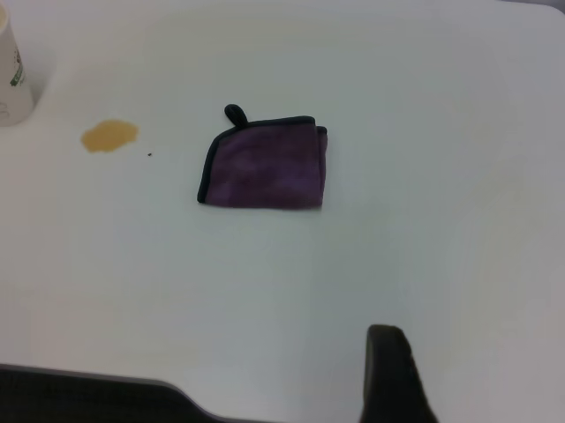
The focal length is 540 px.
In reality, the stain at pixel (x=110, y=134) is 5.7 centimetres wide.
